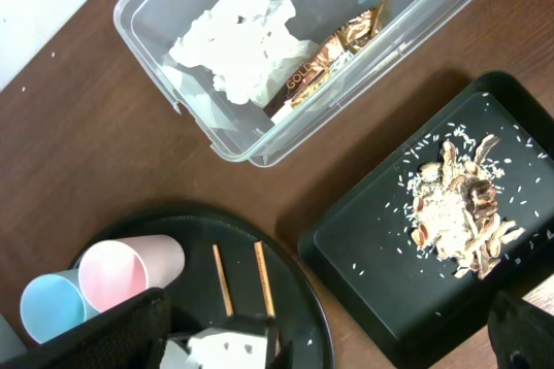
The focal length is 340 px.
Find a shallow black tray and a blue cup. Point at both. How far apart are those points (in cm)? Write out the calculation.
Shallow black tray: at (418, 309), depth ≈ 36.8 cm
Blue cup: at (56, 309), depth ≈ 33.9 cm
Offset across the image ≈ 37.8 cm
Depth offset = 36.8 - 33.9 = 2.9 cm
Total distance = √(offset across the image² + depth offset²) = √(37.8² + 2.9²) = 37.9 cm
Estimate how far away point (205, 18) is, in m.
0.342
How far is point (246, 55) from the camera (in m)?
0.345
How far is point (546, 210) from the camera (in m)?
0.343
